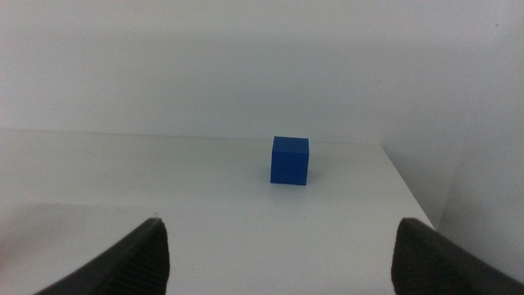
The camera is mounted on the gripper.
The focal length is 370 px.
1. Please report the distance between the fingertips and the blue cube near 290,154. [centimeters]
~37.7 cm
